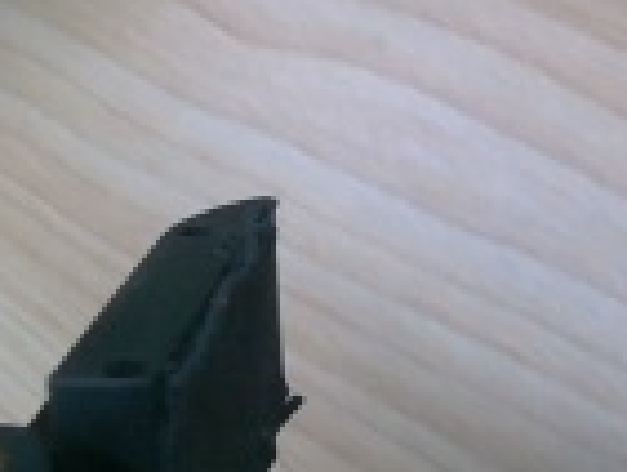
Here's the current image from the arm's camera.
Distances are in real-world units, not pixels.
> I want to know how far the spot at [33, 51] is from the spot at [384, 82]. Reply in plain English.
Estimated: 65 mm.
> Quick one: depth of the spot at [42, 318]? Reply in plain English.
Depth: 155 mm.
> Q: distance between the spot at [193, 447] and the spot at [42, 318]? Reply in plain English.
That's roughly 88 mm.
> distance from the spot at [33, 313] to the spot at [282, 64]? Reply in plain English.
57 mm or so.
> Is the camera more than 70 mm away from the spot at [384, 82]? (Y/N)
Y
